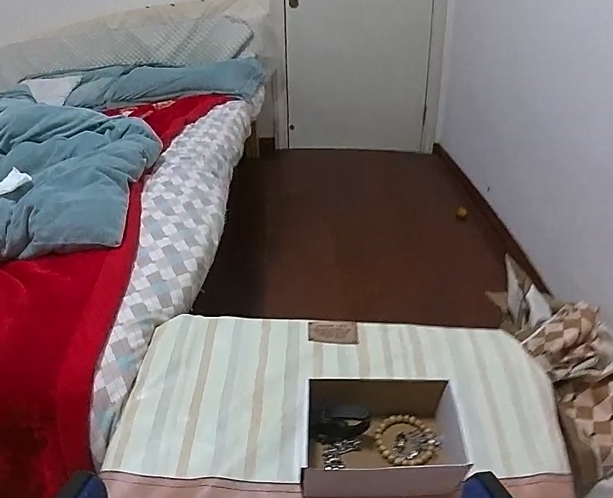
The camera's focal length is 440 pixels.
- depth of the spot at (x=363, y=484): 16.2in.
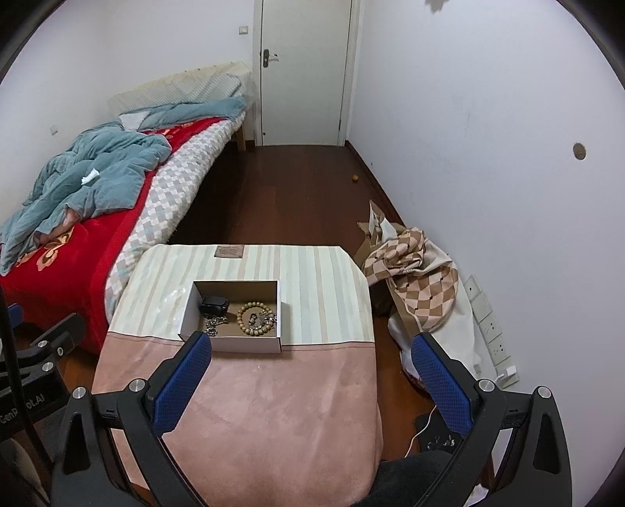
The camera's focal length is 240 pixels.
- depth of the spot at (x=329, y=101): 77.2in.
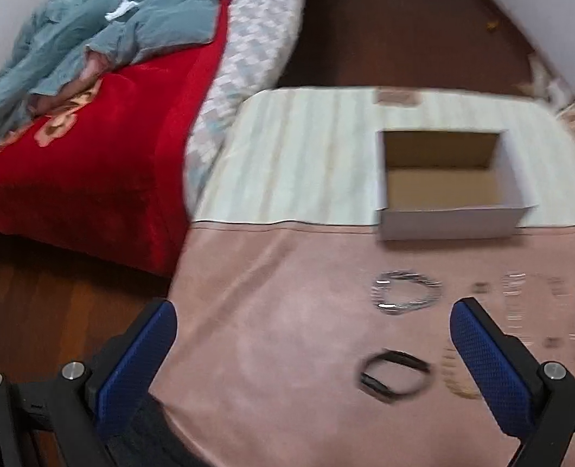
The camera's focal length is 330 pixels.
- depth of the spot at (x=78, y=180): 21.4in.
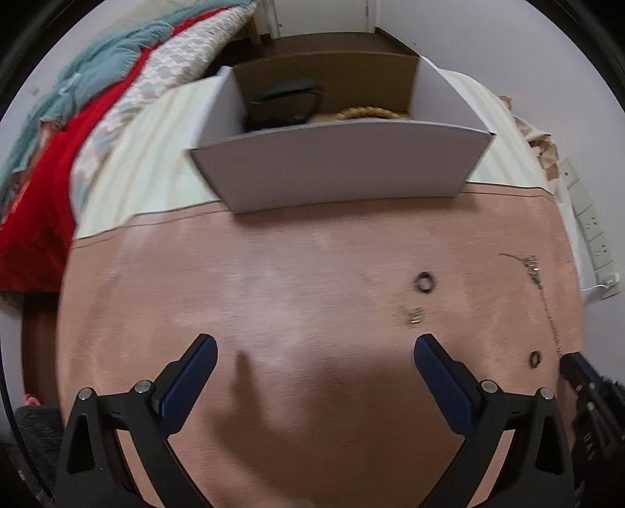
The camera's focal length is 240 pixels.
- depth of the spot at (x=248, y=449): 4.5in.
